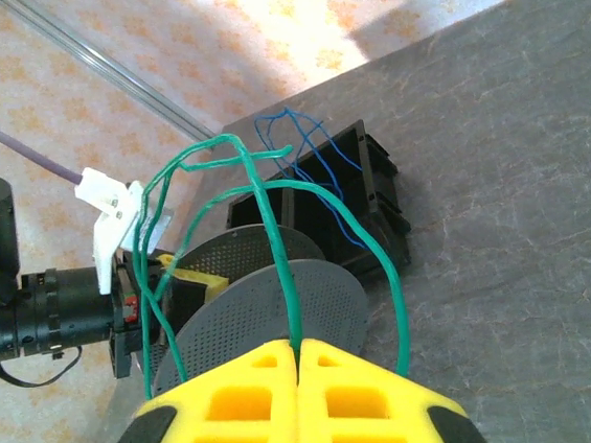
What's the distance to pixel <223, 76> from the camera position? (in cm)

Along the camera's viewing axis, pixel <223, 76> is 82.2 cm out.

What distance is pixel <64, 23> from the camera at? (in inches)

Measured from the camera, pixel <64, 23> is 31.3 in away.

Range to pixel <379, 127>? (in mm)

The distance between the lens and pixel <379, 127> is 584 mm.

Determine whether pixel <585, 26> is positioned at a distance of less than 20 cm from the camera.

nope

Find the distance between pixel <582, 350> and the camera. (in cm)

The camera is separated from pixel <582, 350> by 30.4 cm.

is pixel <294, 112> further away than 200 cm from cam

nope

